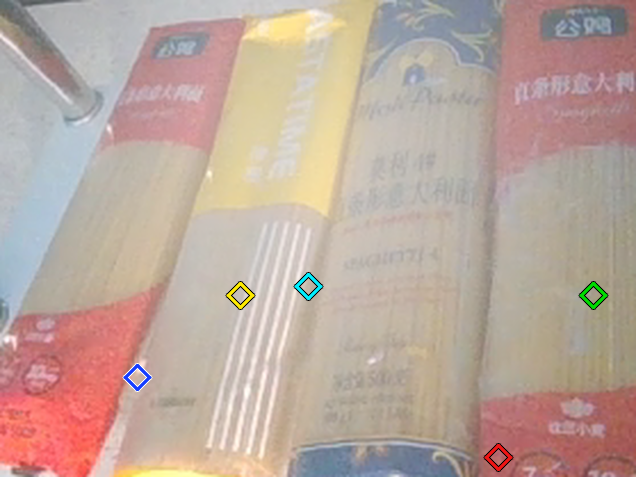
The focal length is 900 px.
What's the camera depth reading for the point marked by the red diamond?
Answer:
12.8 inches
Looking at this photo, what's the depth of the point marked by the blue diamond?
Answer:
17.2 inches
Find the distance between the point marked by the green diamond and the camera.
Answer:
13.5 inches
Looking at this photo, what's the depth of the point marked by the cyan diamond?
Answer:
16.0 inches
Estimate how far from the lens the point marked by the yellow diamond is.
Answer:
16.0 inches
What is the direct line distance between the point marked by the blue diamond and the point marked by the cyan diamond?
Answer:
3.9 inches
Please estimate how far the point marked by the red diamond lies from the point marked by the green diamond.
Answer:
2.8 inches
